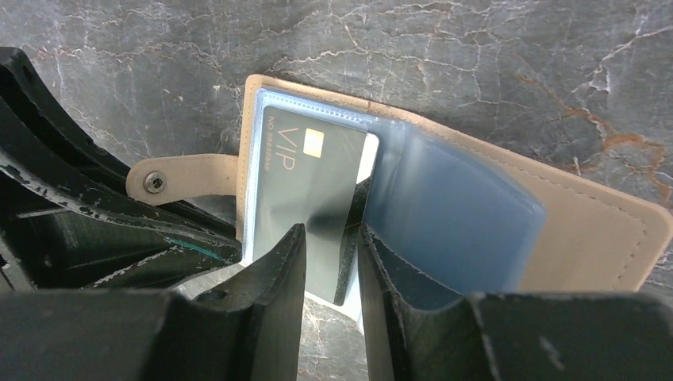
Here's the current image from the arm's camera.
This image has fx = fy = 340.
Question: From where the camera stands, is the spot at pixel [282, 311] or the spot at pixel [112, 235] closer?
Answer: The spot at pixel [282, 311].

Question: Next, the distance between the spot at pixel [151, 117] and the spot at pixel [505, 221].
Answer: 18.9 cm.

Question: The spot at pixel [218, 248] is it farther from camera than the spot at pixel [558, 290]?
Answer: Yes.

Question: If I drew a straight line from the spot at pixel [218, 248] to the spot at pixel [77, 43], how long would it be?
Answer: 15.9 cm.

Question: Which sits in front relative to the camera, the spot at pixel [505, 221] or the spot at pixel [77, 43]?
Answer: The spot at pixel [505, 221].

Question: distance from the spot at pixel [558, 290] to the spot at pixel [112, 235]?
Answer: 17.3 cm.

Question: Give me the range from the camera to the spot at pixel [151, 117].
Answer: 19.6 cm.

